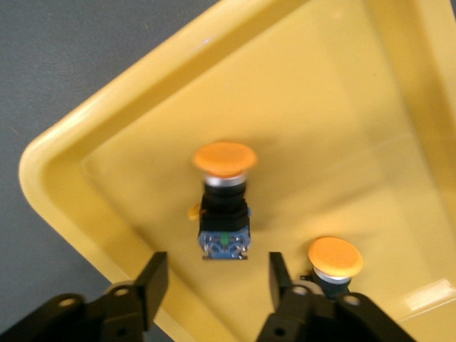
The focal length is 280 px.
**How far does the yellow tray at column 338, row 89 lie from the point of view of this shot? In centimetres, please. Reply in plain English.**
The estimated depth of the yellow tray at column 338, row 89 from the camera is 18.3 cm.

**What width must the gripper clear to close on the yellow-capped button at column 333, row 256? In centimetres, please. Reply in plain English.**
The yellow-capped button at column 333, row 256 is approximately 3.7 cm in width.

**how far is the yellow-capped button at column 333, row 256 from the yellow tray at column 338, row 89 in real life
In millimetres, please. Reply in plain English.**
As the crow flies, the yellow tray at column 338, row 89 to the yellow-capped button at column 333, row 256 is 120 mm.

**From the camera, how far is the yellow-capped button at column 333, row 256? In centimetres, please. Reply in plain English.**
Measured from the camera, the yellow-capped button at column 333, row 256 is 20.4 cm away.

